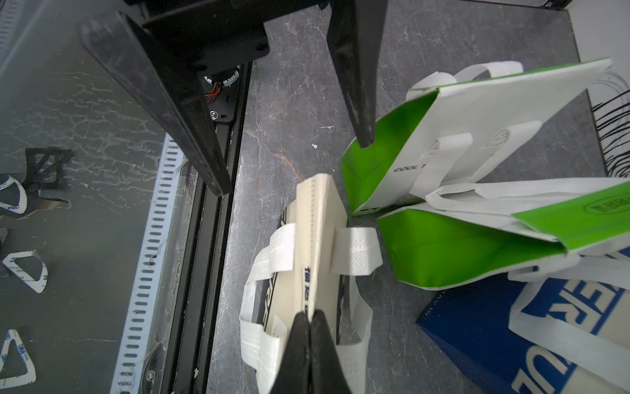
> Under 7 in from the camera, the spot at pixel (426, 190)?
no
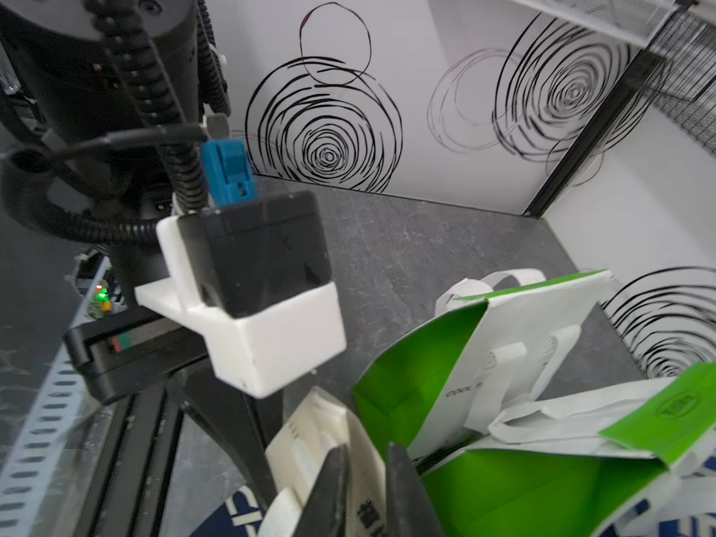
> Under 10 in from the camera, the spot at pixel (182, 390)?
yes
